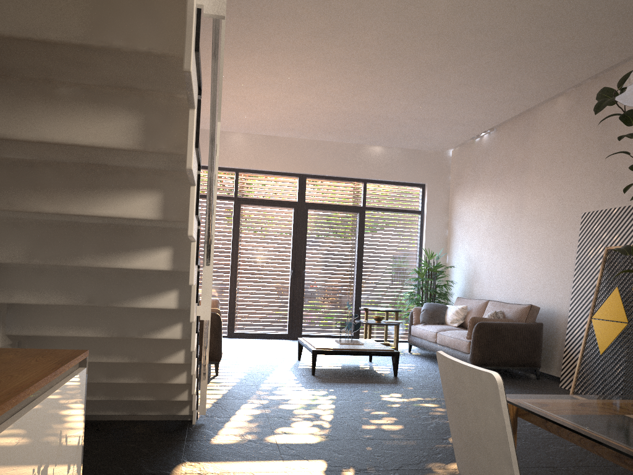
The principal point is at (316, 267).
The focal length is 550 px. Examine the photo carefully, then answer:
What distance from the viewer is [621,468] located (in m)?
3.52

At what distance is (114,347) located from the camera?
2934 millimetres

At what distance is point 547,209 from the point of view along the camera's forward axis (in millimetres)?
7035

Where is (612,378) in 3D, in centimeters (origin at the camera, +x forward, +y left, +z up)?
(527, -285, -106)

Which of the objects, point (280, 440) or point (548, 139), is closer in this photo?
point (280, 440)

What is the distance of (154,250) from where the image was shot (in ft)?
6.97

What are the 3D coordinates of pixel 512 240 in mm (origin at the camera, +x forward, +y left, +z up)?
(7834, -2800, 382)

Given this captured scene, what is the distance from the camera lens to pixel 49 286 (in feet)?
7.64

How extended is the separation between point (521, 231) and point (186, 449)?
18.9ft

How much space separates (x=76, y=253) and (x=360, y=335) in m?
8.08

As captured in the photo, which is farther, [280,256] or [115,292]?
[280,256]

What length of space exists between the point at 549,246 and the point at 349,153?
4.01 m

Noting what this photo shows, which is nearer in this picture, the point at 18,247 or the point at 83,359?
the point at 83,359

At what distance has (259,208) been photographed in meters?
9.55

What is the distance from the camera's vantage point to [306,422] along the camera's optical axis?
4.26 metres

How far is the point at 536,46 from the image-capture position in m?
5.20

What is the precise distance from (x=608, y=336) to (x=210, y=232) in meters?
4.61

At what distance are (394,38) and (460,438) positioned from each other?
14.5 ft

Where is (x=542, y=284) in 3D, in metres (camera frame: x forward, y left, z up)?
(7.06, -2.91, -0.22)

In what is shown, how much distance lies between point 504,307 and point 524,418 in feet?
17.9

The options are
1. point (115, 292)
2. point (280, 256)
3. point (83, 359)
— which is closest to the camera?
point (83, 359)

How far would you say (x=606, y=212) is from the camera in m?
5.95

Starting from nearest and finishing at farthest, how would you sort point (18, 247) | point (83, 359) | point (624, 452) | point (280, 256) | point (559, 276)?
1. point (624, 452)
2. point (83, 359)
3. point (18, 247)
4. point (559, 276)
5. point (280, 256)
